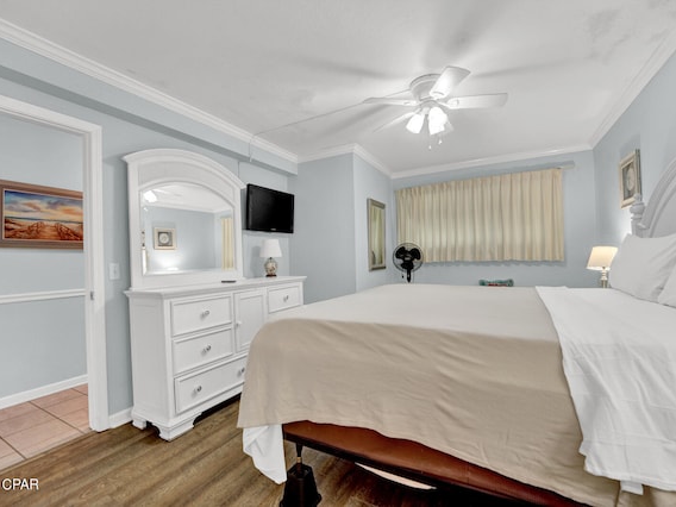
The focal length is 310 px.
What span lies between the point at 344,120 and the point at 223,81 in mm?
1148

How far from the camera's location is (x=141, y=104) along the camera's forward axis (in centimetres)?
226

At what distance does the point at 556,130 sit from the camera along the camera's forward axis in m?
3.29

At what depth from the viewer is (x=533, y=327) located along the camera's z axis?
1.18 meters

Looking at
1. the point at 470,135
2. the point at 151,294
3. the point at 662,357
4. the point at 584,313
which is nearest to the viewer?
the point at 662,357

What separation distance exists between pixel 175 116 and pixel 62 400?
2.58 meters

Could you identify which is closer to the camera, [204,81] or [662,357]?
[662,357]

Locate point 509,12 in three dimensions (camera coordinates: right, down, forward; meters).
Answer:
(0.92, -1.29, 1.65)

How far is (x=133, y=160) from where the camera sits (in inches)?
88.2

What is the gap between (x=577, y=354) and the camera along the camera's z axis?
37.2 inches

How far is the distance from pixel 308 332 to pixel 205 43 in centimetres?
182

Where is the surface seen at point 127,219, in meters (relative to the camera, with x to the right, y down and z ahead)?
(-1.56, -0.25, 2.25)

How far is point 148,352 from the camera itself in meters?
2.09

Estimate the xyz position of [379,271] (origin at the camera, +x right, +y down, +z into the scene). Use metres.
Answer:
(0.58, 0.26, 4.32)

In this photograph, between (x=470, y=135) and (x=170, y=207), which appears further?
(x=470, y=135)

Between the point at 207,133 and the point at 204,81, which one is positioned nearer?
the point at 204,81

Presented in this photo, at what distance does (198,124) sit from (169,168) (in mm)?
497

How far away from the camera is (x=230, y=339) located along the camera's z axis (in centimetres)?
244

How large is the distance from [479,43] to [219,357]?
2.78 m

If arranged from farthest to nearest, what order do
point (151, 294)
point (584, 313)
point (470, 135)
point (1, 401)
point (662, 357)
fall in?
point (470, 135)
point (1, 401)
point (151, 294)
point (584, 313)
point (662, 357)

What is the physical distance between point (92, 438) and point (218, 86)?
2587mm

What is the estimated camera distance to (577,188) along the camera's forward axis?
3.81m

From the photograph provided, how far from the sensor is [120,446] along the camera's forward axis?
1.88 meters
